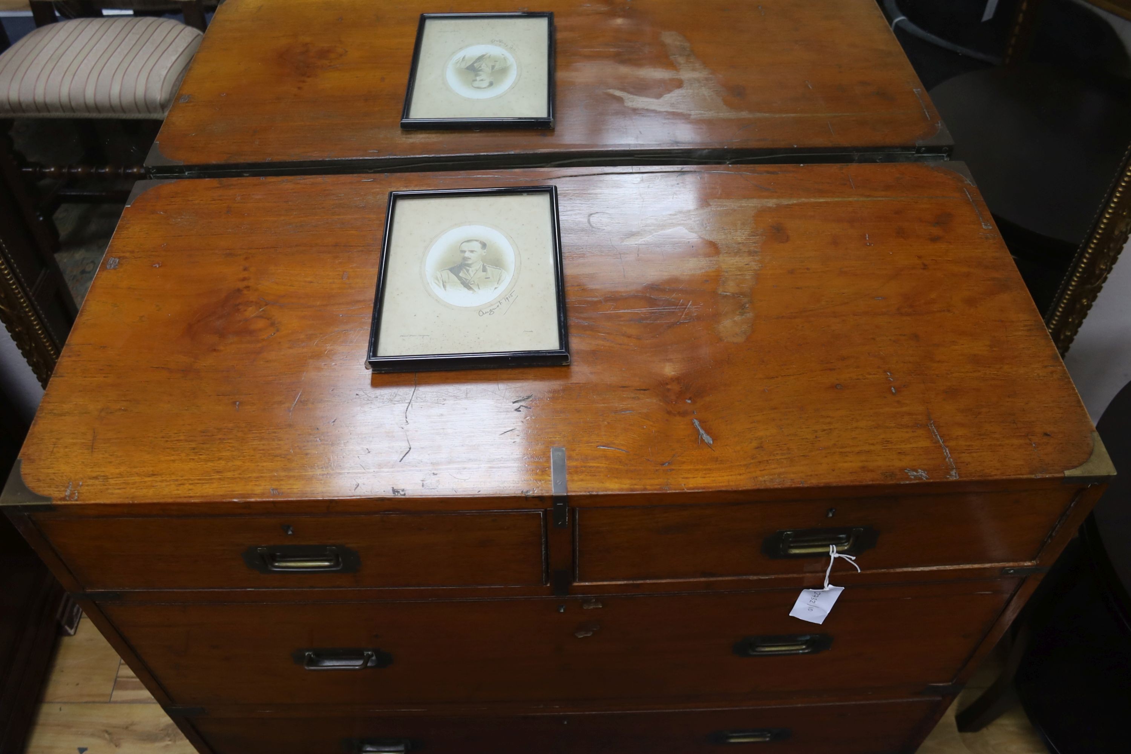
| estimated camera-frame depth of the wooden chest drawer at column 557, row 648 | 125.0 cm |
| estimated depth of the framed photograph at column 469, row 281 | 117.2 cm |
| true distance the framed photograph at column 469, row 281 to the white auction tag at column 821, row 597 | 49.4 cm |
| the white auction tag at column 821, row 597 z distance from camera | 117.1 cm |
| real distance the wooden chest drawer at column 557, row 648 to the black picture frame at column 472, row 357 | 36.1 cm |
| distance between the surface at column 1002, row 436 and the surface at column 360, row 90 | 84.9 cm |
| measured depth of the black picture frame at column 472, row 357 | 110.8 cm |
